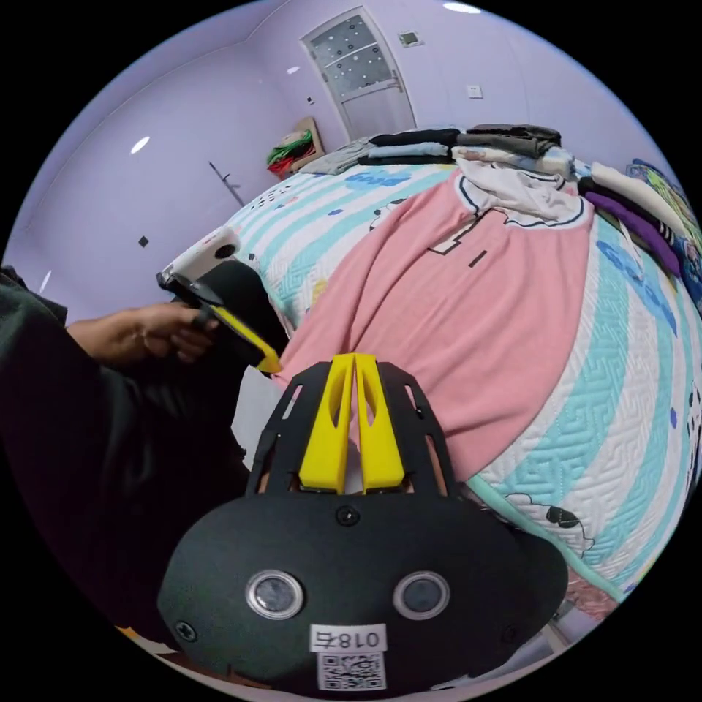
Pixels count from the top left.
depth of the spot at (x=494, y=205) 205 millimeters
Give the depth of the spot at (x=519, y=313) relative to the camera. 129 millimeters
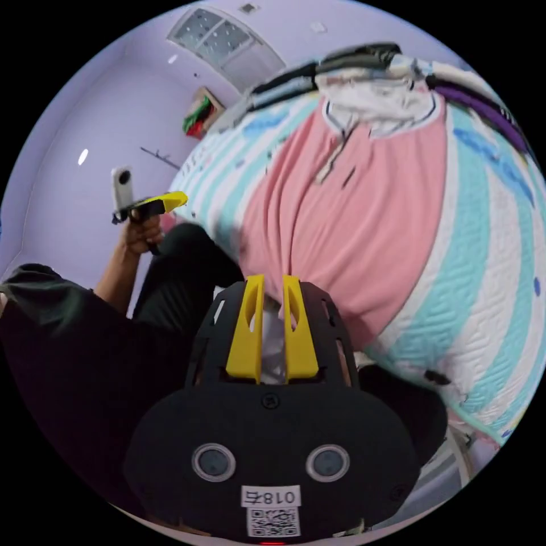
depth of the spot at (x=189, y=331) 290 millimeters
Give the depth of the spot at (x=367, y=164) relative to the camera. 149 millimeters
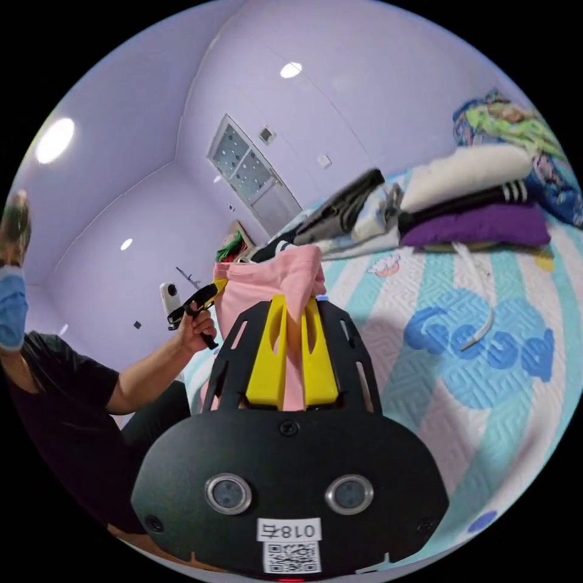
depth of the spot at (x=161, y=228) 1699 millimeters
Give the depth of the spot at (x=196, y=177) relative to the camera. 1727 millimeters
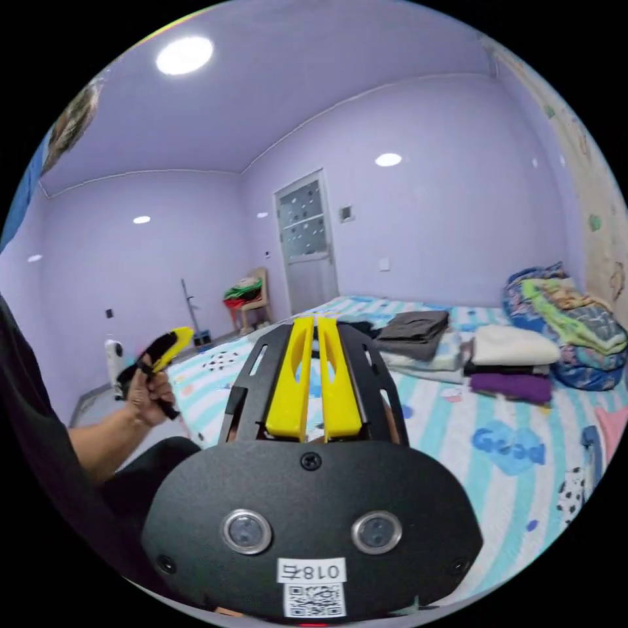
depth of the spot at (x=354, y=405) 67 millimeters
Give the depth of the spot at (x=414, y=464) relative to the camera. 41 millimeters
